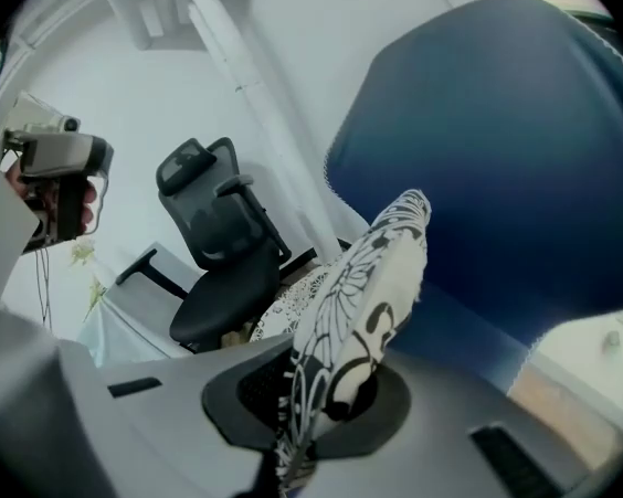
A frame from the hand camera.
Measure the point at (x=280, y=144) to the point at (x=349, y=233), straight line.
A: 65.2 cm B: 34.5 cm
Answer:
A
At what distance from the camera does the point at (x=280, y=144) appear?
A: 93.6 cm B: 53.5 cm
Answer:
B
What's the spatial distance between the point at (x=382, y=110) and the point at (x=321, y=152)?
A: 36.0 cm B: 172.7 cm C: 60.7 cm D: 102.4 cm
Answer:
C
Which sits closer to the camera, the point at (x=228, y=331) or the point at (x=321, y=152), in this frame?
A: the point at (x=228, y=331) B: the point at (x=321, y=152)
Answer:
A
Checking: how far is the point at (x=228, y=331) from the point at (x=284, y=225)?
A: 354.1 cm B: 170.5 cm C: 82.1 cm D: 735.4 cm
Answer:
C
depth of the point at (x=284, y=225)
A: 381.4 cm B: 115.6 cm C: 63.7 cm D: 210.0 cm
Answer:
B
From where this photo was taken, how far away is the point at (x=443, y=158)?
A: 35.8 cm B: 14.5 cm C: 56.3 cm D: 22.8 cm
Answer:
B
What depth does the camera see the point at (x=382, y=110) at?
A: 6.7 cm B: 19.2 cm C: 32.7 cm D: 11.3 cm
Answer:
B
